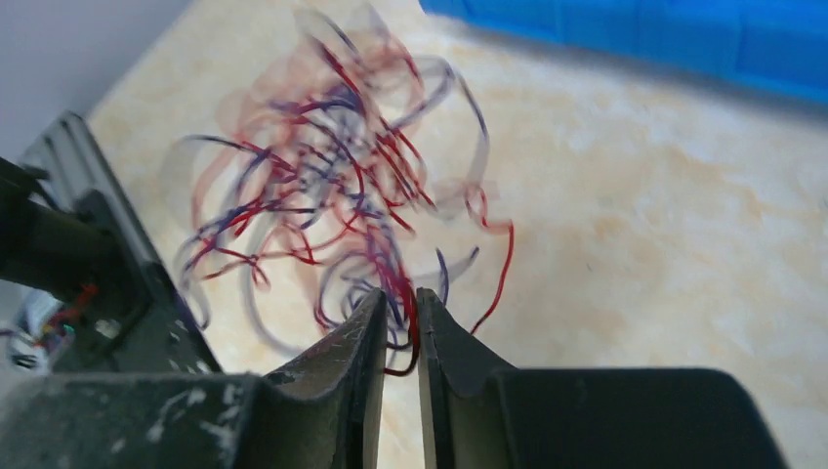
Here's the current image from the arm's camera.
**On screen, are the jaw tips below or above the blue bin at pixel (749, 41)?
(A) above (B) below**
(B) below

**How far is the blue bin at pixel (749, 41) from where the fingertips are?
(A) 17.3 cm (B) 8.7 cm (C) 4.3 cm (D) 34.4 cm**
(A) 17.3 cm

